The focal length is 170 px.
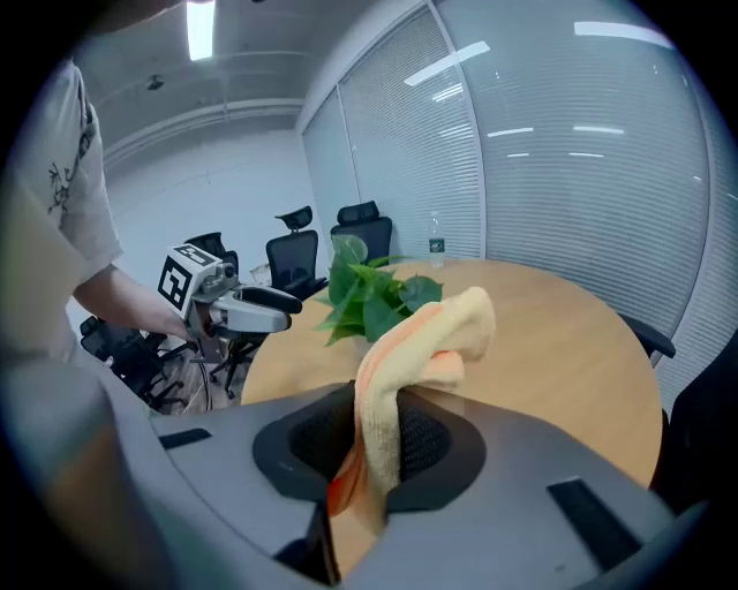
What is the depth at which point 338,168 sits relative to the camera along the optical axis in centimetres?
155.3

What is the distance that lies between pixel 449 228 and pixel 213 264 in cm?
108.8

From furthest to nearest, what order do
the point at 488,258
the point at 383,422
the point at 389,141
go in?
the point at 389,141 > the point at 488,258 > the point at 383,422

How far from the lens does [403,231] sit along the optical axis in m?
1.259

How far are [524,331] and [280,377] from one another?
1.655 ft

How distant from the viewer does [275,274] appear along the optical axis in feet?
4.455

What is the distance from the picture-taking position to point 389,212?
1291mm

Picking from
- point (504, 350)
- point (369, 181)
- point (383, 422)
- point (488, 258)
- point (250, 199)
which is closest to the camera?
point (383, 422)

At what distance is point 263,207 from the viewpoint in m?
2.004

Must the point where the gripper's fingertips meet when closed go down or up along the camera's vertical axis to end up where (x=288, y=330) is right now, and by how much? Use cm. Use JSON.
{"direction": "down", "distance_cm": 4.7}

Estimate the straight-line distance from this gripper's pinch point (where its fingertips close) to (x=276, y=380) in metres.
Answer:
0.285

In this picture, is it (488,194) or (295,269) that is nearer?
(488,194)

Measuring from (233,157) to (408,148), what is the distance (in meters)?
2.396

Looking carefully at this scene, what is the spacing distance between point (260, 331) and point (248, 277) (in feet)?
8.410

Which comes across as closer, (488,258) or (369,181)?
(488,258)

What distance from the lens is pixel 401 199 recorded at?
1147mm

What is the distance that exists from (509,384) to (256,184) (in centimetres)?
292.0

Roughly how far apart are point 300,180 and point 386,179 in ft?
5.416

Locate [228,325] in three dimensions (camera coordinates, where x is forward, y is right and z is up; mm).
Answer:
(168, -166, -36)

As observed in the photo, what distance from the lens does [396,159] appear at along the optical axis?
1026 mm

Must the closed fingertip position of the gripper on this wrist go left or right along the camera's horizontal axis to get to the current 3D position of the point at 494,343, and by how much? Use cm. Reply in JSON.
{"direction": "right", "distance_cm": 24.0}

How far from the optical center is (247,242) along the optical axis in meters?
2.025

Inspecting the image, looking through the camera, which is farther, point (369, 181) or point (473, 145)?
point (369, 181)

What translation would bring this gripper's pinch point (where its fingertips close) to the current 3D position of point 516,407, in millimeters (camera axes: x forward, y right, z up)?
(67, 204, -102)

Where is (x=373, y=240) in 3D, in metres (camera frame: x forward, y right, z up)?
(1.337, 0.007, 0.429)

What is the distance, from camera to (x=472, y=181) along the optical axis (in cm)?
73.5

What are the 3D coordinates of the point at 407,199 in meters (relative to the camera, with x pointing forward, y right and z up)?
(1.106, 0.245, 0.655)
